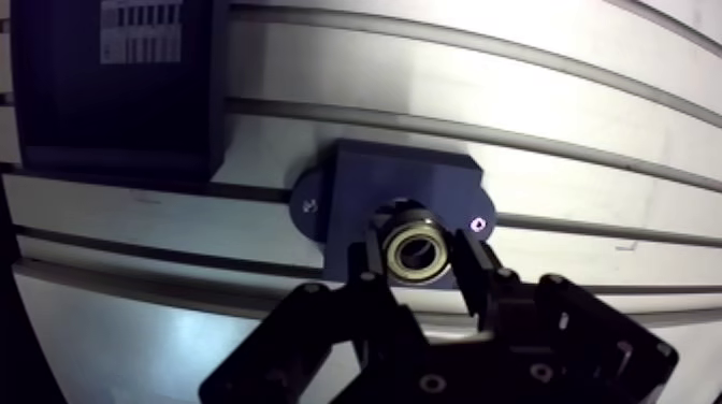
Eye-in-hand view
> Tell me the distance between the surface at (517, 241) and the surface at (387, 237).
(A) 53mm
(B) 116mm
(B) 116mm
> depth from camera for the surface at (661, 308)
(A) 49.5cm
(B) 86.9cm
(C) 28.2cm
(C) 28.2cm
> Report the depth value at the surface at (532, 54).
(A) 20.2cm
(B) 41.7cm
(A) 20.2cm
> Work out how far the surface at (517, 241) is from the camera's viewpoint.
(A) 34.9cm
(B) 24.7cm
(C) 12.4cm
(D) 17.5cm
(B) 24.7cm
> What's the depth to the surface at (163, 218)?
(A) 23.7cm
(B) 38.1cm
(A) 23.7cm
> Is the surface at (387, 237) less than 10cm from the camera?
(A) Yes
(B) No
(B) No
